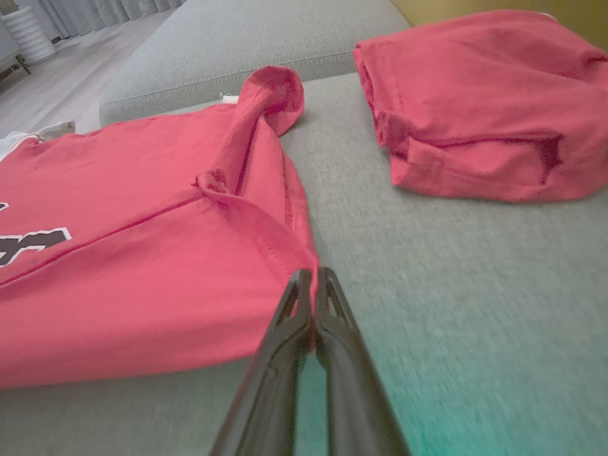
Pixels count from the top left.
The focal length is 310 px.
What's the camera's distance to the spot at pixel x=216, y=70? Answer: 19.5 inches.
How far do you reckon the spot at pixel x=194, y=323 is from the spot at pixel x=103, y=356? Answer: 1.5 inches.
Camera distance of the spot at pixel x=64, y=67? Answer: 90.0 inches.
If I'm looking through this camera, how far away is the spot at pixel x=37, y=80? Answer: 85.7 inches.
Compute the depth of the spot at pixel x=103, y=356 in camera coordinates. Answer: 4.4 inches.
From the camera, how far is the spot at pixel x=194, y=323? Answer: 4.4 inches.
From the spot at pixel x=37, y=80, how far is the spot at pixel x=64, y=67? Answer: 8.3 inches.
